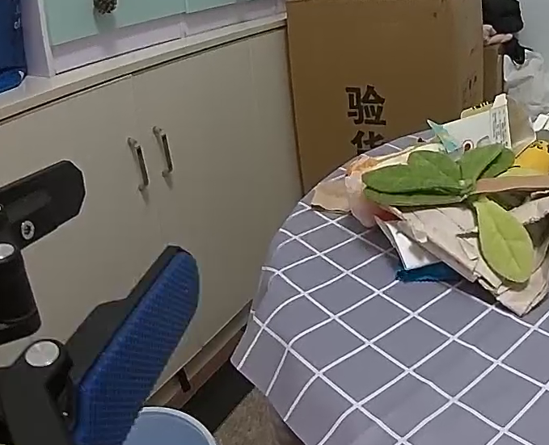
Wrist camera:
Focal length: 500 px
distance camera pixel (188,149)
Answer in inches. Its depth is about 41.6 inches.
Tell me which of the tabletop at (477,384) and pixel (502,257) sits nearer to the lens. The tabletop at (477,384) is closest.
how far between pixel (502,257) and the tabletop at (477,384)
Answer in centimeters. Roughly 9.3 centimeters in a straight line.
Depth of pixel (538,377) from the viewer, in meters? Pixel (538,377) sits about 0.239 meters away.
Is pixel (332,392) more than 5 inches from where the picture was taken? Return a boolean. true
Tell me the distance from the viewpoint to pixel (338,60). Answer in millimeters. The depth is 1160 millimeters.
